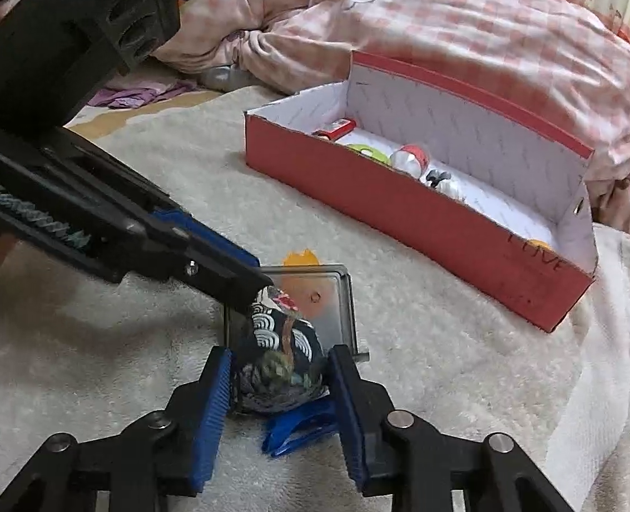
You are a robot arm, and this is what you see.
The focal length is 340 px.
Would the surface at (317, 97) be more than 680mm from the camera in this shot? no
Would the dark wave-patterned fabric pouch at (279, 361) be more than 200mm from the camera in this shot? no
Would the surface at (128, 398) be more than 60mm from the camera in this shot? yes
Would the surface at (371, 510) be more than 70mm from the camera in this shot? yes
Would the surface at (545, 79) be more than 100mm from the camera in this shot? yes
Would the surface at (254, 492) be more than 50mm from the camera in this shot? yes
